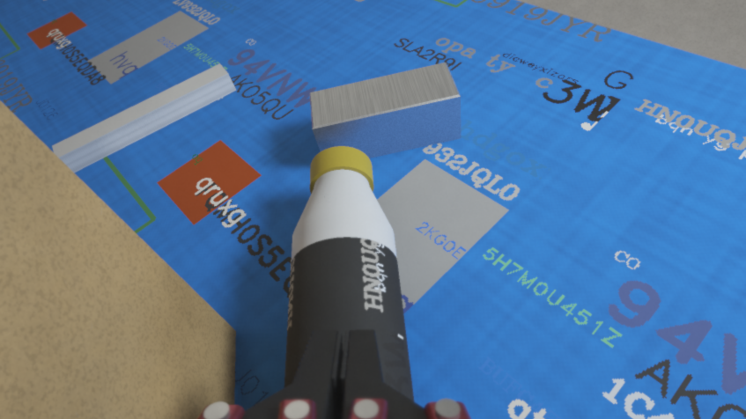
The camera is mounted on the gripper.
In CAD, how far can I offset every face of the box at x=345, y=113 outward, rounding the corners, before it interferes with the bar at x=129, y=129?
86 mm
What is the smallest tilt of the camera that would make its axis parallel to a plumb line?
39 deg
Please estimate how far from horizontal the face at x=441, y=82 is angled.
0 deg
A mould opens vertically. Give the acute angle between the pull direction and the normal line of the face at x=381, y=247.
53 deg
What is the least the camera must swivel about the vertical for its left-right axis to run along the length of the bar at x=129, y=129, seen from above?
34 deg
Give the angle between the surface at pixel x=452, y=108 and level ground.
90 deg
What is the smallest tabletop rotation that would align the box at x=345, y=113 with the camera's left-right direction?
8 deg
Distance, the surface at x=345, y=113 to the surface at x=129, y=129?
154 mm
